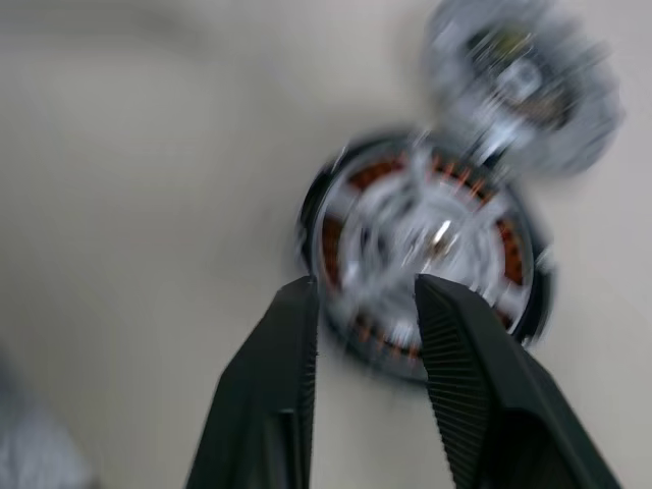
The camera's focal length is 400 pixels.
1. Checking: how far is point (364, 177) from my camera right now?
15.1 cm.
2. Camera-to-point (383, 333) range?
13.5 cm.
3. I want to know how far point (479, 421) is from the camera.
6.2 cm.
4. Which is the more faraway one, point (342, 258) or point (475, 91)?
Point (475, 91).
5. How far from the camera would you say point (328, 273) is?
13.9 cm.
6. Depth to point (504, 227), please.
15.8 cm.
